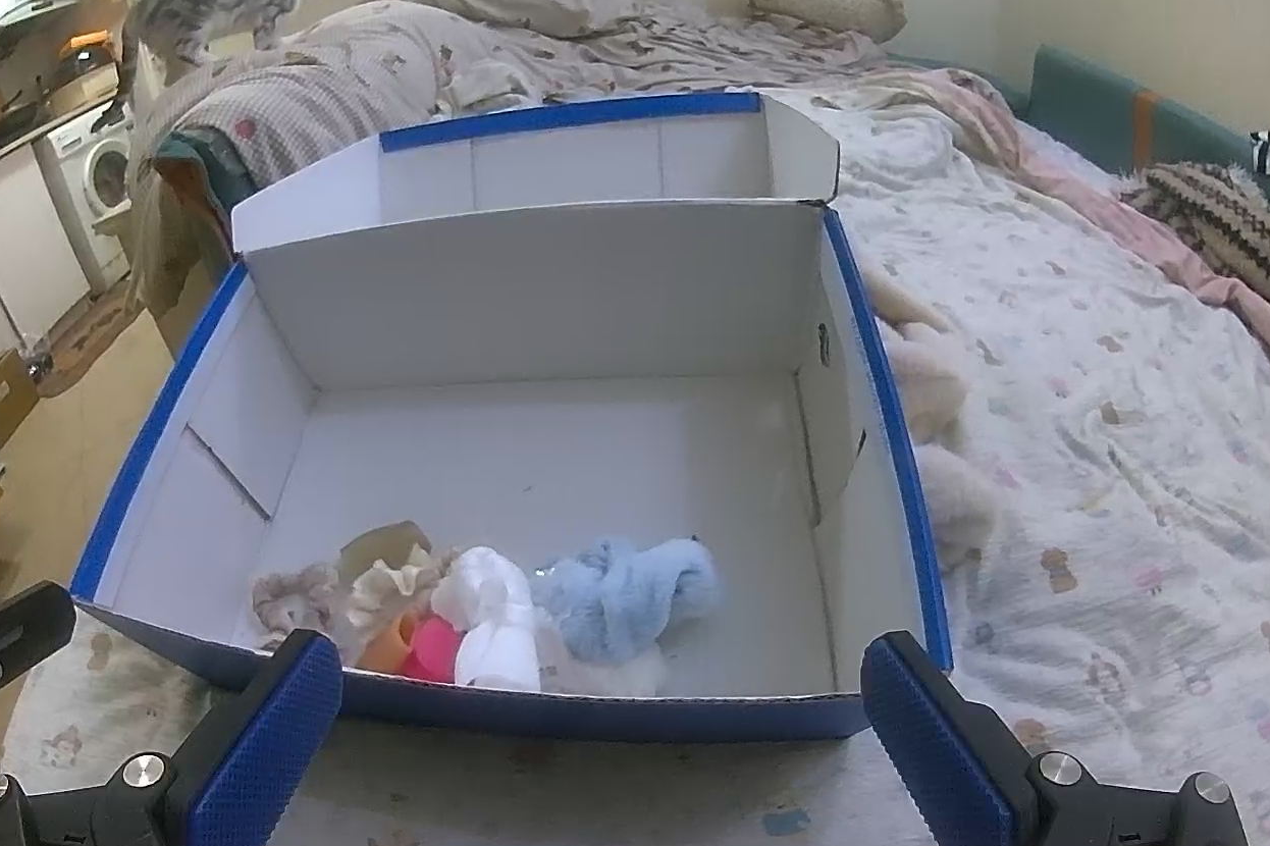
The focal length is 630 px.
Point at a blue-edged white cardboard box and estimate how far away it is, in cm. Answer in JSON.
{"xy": [539, 334], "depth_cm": 36.3}
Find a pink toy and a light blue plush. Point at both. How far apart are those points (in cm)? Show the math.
Pink toy: at (432, 655), depth ≈ 25.5 cm
Light blue plush: at (613, 596), depth ≈ 24.2 cm
Difference across the image ≈ 8.4 cm
Depth difference = 25.5 - 24.2 = 1.3 cm
Straight-line distance = sqrt(difference across the image^2 + depth difference^2) = sqrt(8.4^2 + 1.3^2) = 8.5 cm
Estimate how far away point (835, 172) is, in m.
0.27
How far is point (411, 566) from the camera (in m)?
0.28
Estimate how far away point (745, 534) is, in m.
0.31
